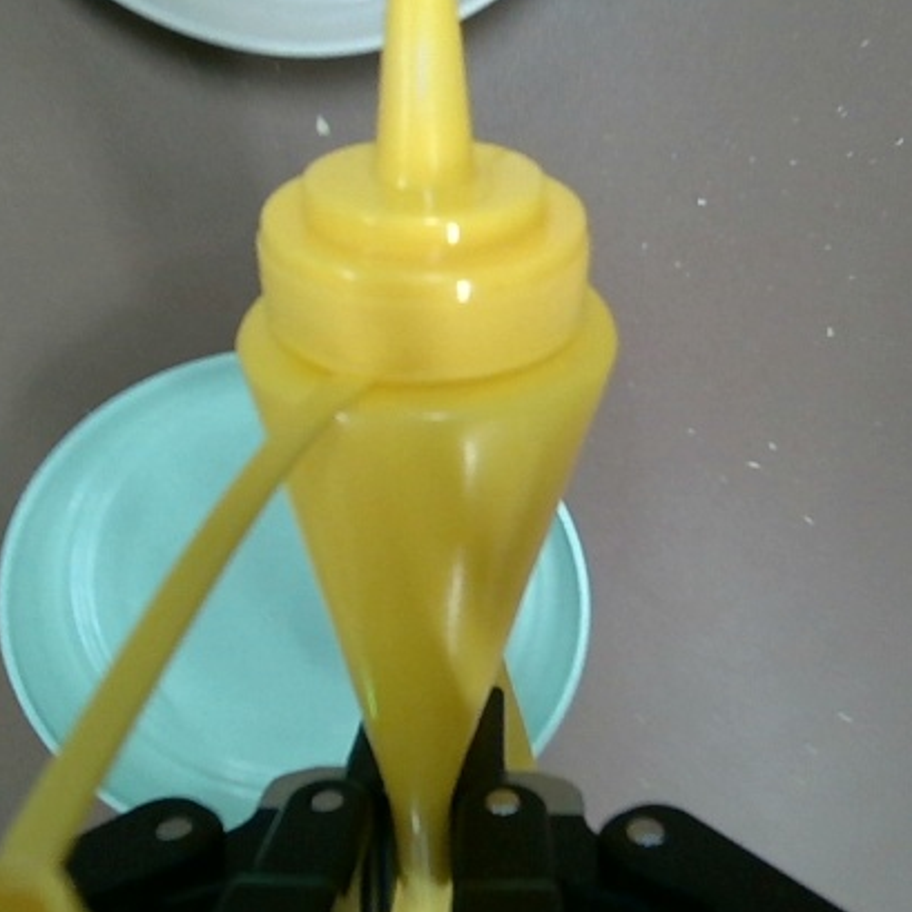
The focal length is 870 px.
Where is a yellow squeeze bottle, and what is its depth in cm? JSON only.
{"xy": [420, 255], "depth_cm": 9.6}
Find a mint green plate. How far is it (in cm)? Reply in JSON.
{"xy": [253, 705], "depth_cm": 32.8}
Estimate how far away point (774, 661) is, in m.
0.36
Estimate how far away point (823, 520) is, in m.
0.34
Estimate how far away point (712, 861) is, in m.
0.10
